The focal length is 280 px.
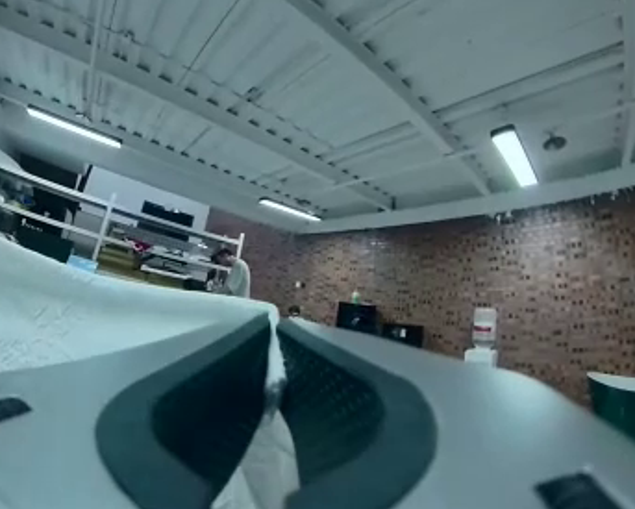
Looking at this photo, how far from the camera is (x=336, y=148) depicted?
2913mm

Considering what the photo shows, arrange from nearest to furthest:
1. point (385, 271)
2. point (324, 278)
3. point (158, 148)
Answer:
point (158, 148), point (385, 271), point (324, 278)

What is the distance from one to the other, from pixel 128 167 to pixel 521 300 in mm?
5259

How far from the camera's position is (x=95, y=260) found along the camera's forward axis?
8.681ft

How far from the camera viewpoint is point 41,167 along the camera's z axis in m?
3.399

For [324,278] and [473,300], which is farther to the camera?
[324,278]

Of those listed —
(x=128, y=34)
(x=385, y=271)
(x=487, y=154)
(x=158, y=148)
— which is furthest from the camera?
(x=385, y=271)

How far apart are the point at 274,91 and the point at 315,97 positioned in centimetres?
35.3

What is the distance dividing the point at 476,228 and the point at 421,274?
94.2 centimetres

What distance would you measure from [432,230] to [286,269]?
9.895 feet

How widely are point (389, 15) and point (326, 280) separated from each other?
4.154m

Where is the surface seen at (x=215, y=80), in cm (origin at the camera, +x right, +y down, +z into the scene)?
(-83.7, -143.6, 191.3)

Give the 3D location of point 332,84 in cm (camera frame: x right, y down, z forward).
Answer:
(14.9, -130.0, 189.7)

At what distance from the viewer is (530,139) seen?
229.0cm

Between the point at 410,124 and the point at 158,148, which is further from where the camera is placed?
the point at 158,148

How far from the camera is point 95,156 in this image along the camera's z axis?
2932 millimetres

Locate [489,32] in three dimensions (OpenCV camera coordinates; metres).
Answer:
(1.125, -1.263, 1.249)

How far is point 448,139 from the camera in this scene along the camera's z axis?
2.315 meters

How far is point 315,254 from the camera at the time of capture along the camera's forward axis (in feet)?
17.318

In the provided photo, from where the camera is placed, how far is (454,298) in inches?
136.32

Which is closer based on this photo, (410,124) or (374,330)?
(410,124)

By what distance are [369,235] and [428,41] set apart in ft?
10.830

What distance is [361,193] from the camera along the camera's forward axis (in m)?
3.772
